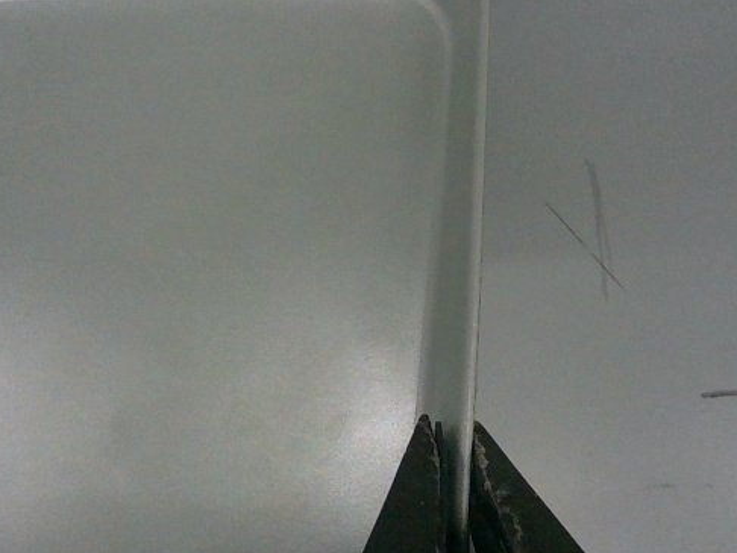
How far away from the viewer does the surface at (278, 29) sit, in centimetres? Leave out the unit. 15.6
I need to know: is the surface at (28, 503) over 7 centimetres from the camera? yes
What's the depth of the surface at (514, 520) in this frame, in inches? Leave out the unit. 2.9
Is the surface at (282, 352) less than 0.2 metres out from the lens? yes
